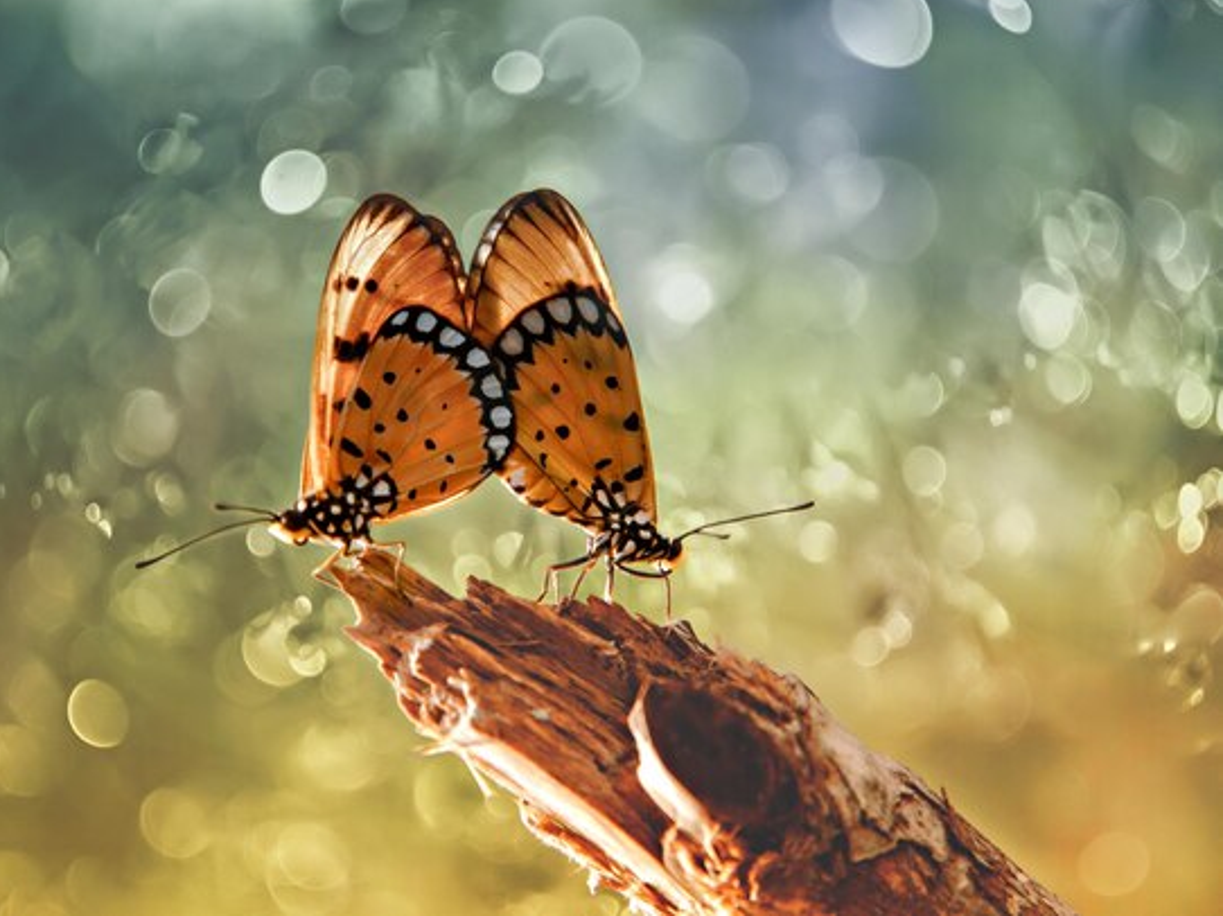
> does the butterfly at (572, 389) exceed 0.07 m in distance from the camera
yep
> How much distance lies between the butterfly at (572, 389) and pixel (680, 127), point to point?
0.037 m
> How far does pixel (1190, 632) lie from the point of view of this shot?
0.190 m
> Judge whether pixel (141, 129) lies more than 0.4 m away from the camera.
nope
> Camera-to-pixel (905, 335) range?
0.188 m
> Depth to pixel (680, 127), please.
0.187 m
> Please give distance of pixel (1190, 632) from pixel (141, 129).
0.104 m
